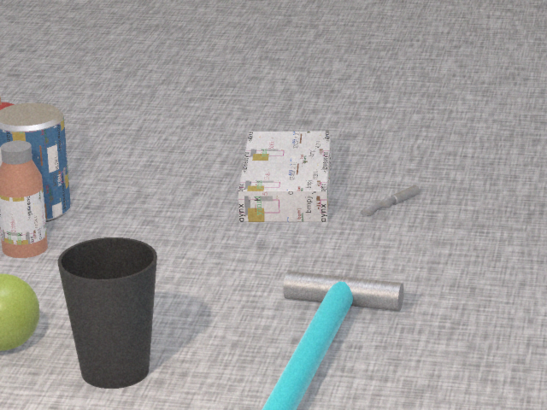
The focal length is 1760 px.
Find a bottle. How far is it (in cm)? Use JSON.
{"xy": [21, 202], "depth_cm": 174.1}
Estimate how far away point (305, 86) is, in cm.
219.0
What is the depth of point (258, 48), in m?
2.33
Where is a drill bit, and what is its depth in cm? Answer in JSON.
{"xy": [391, 200], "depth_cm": 185.4}
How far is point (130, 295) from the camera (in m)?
1.48
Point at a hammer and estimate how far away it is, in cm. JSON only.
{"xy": [325, 325], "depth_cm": 157.2}
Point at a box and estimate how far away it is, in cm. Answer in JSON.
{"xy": [285, 177], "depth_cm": 184.5}
